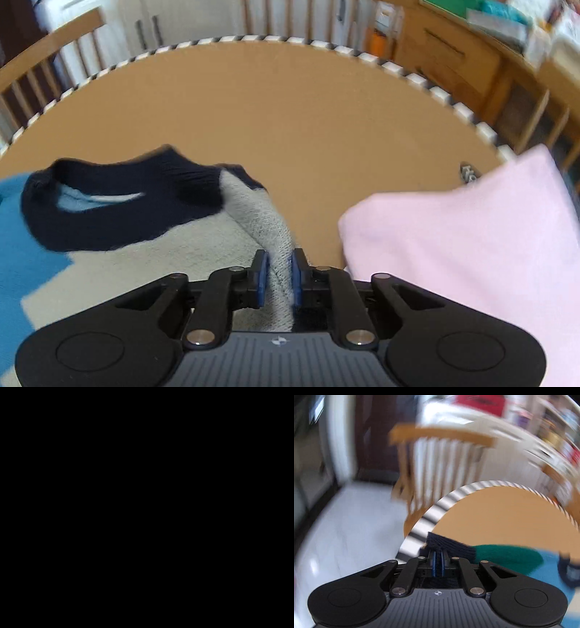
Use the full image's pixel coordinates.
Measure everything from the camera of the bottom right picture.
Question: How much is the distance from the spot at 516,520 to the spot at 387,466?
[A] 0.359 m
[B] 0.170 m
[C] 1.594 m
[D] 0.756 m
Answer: C

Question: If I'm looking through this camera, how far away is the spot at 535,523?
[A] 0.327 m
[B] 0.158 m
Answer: A

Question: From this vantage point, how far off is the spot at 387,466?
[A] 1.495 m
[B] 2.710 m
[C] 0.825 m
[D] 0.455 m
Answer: A

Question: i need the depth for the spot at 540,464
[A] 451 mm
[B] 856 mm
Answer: B

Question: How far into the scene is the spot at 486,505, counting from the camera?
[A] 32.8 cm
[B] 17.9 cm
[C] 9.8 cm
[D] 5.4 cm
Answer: A

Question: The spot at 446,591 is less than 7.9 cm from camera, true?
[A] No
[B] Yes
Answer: B

